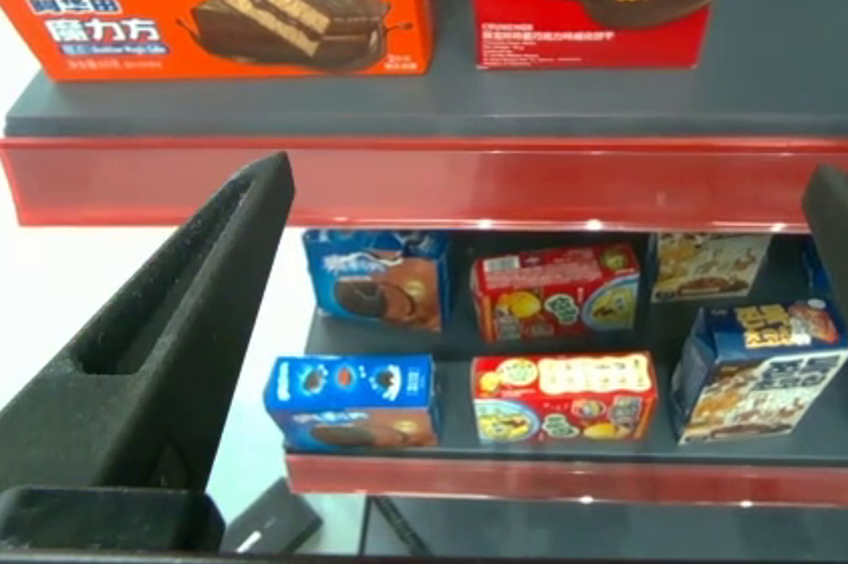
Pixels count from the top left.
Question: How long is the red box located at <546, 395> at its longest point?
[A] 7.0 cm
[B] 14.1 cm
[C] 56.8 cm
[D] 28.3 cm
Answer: B

